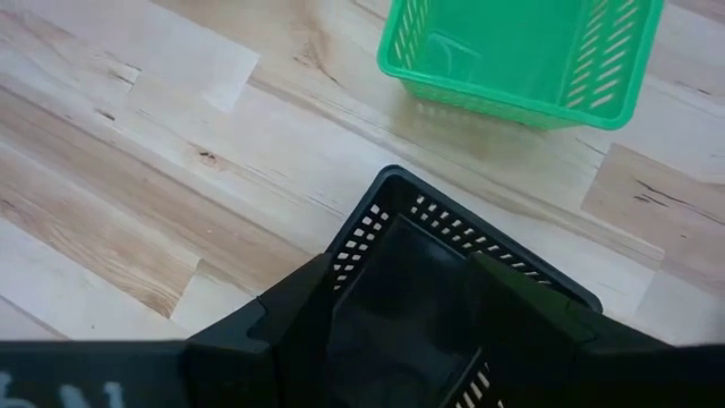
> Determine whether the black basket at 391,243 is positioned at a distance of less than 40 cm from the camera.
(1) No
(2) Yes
(2)
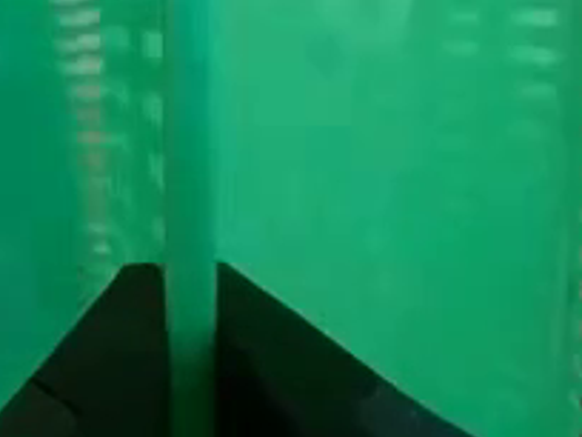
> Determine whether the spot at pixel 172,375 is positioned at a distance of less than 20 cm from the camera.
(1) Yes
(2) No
(1)
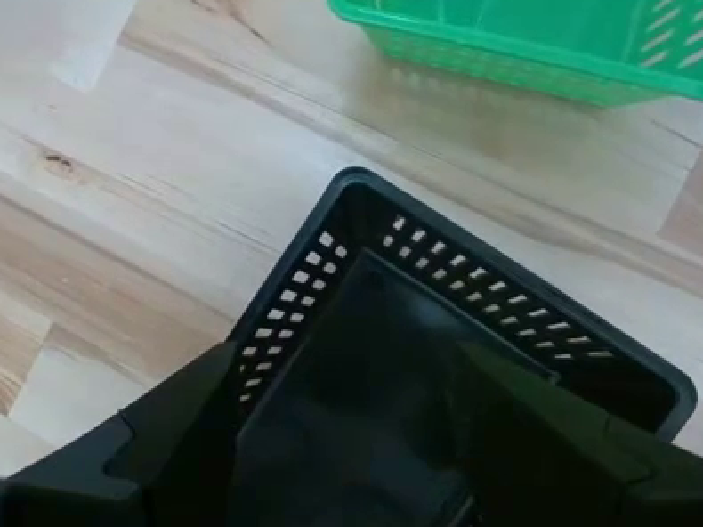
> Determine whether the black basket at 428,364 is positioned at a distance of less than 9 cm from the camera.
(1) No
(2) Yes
(1)
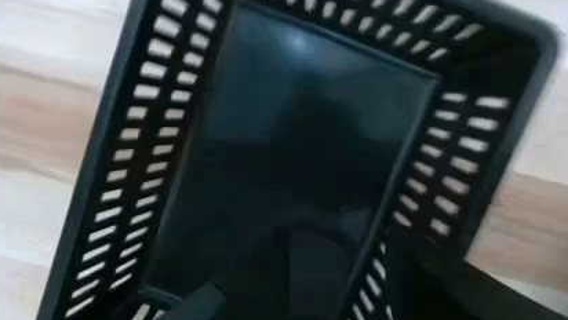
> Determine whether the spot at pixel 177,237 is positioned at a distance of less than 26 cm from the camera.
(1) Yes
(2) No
(1)
